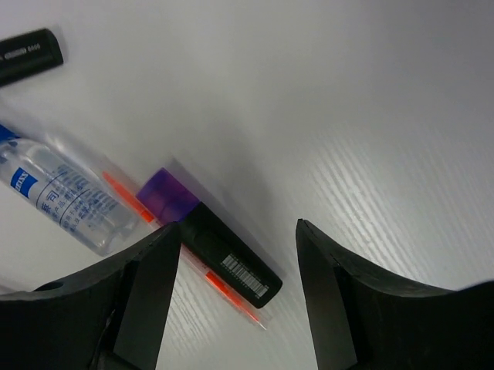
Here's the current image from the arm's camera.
Range to the orange highlighter near (235, 300)?
Answer: 7.8 in.
